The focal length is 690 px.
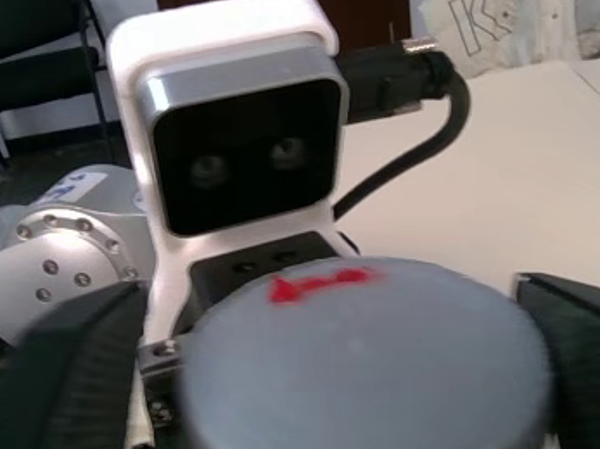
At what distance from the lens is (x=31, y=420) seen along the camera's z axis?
0.208 feet

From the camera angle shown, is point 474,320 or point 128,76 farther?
point 128,76

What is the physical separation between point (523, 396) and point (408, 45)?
0.359 ft

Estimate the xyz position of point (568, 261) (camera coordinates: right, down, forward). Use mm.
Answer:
(162, 23, 418)

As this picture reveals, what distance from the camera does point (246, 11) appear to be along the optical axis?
0.460 feet

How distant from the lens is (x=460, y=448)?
0.074 m

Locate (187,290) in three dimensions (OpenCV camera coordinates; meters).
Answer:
(-0.029, 0.017, 0.173)

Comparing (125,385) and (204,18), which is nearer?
(125,385)

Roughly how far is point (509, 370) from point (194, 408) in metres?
0.039

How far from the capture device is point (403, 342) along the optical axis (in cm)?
8.7

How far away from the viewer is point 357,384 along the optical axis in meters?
0.083

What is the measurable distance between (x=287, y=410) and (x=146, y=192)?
0.084 metres

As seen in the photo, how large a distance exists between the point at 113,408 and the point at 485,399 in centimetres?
4.4

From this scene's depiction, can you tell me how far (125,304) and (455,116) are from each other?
0.400 feet

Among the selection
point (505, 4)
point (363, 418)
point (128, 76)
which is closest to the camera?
point (363, 418)

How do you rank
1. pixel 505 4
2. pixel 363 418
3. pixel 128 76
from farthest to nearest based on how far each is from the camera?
pixel 505 4
pixel 128 76
pixel 363 418

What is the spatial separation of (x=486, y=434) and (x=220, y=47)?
0.299 feet

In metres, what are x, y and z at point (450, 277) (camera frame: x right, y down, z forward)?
(0.022, 0.008, 0.099)

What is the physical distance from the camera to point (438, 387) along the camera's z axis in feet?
0.264

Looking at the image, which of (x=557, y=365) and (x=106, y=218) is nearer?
(x=557, y=365)

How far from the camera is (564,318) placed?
8.9 cm

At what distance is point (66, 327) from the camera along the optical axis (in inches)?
3.08

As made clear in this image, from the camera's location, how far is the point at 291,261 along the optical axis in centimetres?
16.4
